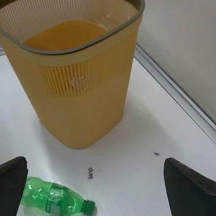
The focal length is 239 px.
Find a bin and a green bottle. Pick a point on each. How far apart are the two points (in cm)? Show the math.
Bin: pixel (74, 91), depth ≈ 41.7 cm
Green bottle: pixel (56, 198), depth ≈ 46.9 cm
Gap in the image plane ≈ 20.6 cm
Depth gap = 46.9 - 41.7 = 5.2 cm
Total distance = sqrt(gap in the image plane^2 + depth gap^2) = sqrt(20.6^2 + 5.2^2) = 21.2 cm
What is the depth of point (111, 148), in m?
0.594
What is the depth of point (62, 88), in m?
0.402
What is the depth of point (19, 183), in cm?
13.7
